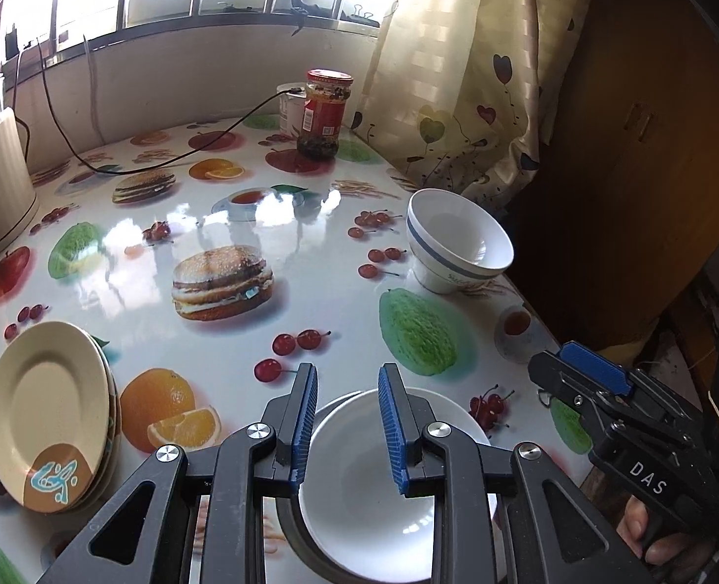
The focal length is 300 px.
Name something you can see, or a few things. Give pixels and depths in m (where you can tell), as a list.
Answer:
- glossy fruit-and-burger print table [229, 222]: 0.300 m
- plain white bowl [366, 507]

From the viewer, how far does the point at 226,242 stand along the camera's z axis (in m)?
0.281

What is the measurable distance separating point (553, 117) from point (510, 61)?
0.466 meters

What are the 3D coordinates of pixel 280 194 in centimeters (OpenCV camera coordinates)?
(-9.6, -12.1, 35.1)

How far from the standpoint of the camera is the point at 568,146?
0.690 meters

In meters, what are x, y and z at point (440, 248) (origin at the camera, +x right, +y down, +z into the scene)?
(0.065, -0.035, 0.235)

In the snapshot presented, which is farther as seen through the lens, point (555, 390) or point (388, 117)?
point (388, 117)

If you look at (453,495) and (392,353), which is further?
(392,353)

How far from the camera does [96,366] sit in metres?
0.140

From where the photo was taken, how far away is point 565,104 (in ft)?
2.098

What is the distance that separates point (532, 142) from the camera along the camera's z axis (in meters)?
0.471

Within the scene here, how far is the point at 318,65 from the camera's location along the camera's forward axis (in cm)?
49.6

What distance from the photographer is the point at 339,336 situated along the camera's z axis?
246mm

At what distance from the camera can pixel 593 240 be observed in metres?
0.714

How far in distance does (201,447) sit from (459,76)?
62.9 centimetres

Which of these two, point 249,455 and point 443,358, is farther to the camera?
point 443,358

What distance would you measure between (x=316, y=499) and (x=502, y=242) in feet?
0.903

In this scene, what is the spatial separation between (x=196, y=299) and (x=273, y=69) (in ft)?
1.651
